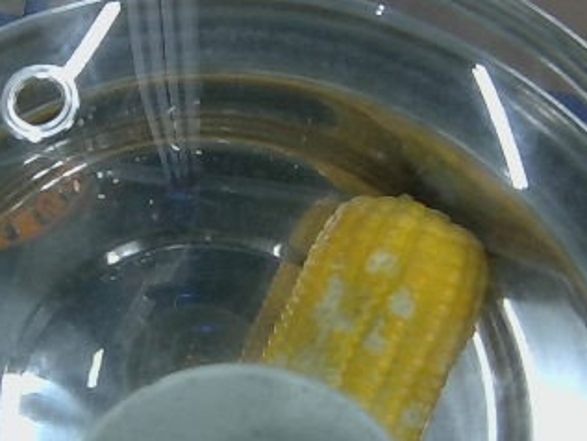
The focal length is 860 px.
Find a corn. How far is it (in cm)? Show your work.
Position in the image: (378, 319)
Edges: (305, 262), (457, 355)
Size in the image = √((457 - 305)² + (355 - 262)²) = 178 px
Physical size ≈ 4.8 cm
Distance from the camera = focal length × physical size / size in the image = 860 × 4.8 / 178 = 23.2 cm
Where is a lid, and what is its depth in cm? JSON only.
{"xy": [28, 212], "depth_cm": 25.0}
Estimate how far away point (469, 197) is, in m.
0.223
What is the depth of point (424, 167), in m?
0.223
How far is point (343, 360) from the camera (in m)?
0.230
